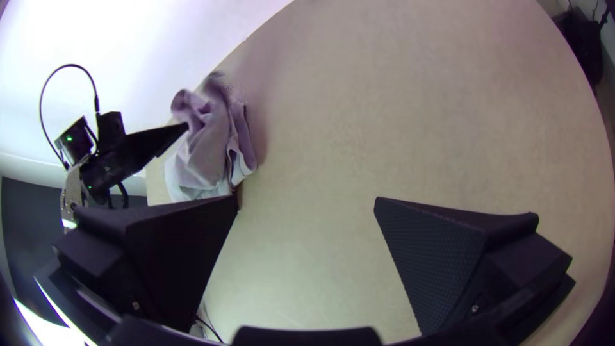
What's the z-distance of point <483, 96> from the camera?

About 17.3 cm.

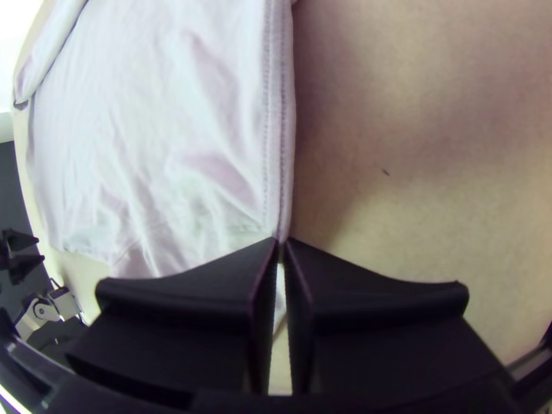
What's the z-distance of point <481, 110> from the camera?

About 8.6 cm.

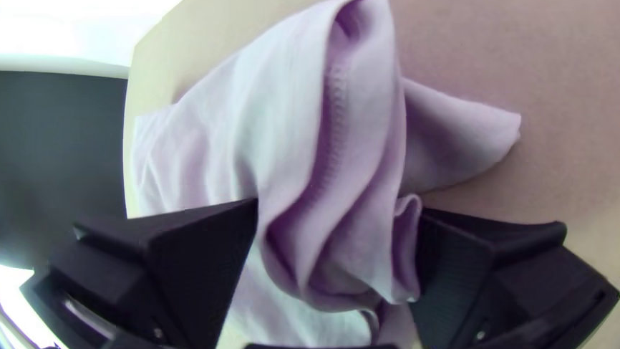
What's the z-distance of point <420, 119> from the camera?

About 9.0 cm.

